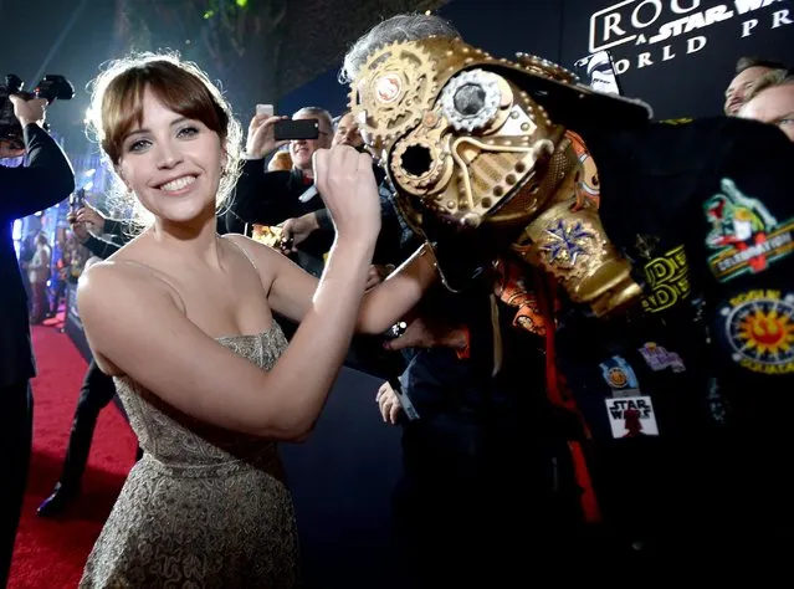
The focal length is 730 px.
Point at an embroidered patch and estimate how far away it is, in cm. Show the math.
Position in the image: (666, 281)
Edge pixels: (654, 312), (681, 246)
Size in the image = √((681 − 654)² + (312 − 246)²) = 71 px
Actual size ≈ 7.7 cm
Depth = focal length × actual size ÷ size in the image = 730 × 7.7 ÷ 71 = 79.2 cm
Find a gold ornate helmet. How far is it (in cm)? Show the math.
Position in the image: (493, 157)
Edge pixels: (374, 52), (638, 286)
Size in the image = √((638 − 374)² + (286 − 52)²) = 353 px
Actual size ≈ 38.5 cm
Depth = focal length × actual size ÷ size in the image = 730 × 38.5 ÷ 353 = 79.6 cm
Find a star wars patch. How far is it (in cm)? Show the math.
Position in the image: (661, 358)
Edge pixels: (639, 349), (685, 369)
Size in the image = √((685 − 639)² + (369 − 349)²) = 50 px
Actual size ≈ 6.0 cm
Depth = focal length × actual size ÷ size in the image = 730 × 6.0 ÷ 50 = 87.6 cm
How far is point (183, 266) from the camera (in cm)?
103.2
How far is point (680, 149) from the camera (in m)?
0.776
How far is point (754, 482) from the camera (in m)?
0.816
